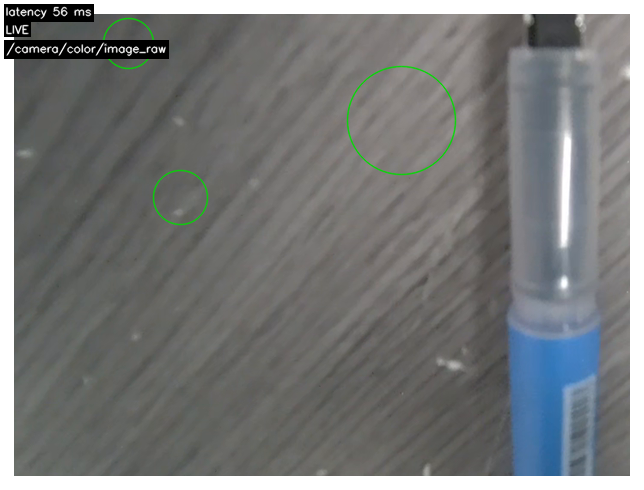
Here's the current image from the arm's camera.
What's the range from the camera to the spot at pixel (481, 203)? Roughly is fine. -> 7cm
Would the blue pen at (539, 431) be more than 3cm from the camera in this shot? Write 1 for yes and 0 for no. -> 1
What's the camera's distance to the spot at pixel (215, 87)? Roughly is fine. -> 8cm
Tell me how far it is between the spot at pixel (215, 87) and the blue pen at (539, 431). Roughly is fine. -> 6cm
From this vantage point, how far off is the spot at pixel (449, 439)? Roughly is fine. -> 9cm
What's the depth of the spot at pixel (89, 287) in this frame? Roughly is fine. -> 10cm
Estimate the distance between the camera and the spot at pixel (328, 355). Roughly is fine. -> 9cm
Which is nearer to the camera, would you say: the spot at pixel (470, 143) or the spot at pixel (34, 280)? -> The spot at pixel (470, 143)
